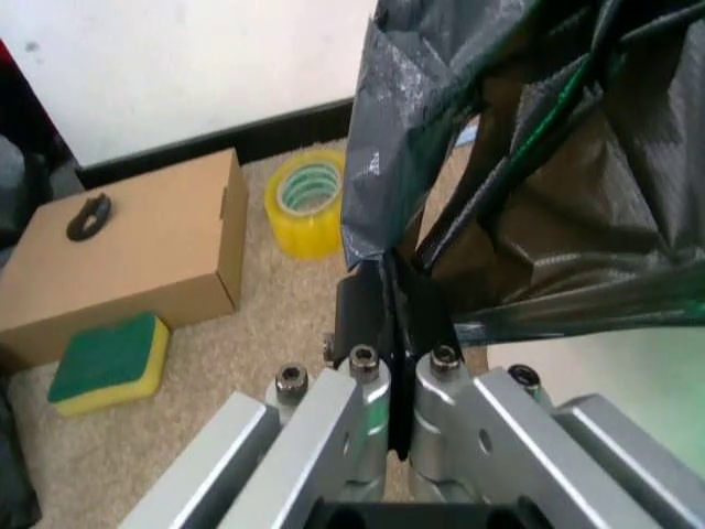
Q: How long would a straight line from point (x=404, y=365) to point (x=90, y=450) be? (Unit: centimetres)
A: 38.7
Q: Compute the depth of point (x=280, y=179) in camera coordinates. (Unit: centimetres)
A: 47.0
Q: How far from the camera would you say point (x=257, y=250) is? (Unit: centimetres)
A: 46.2
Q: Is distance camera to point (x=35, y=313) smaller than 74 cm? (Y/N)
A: Y
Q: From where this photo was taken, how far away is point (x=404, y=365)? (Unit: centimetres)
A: 9.6
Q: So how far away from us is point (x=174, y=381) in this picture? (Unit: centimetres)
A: 37.7
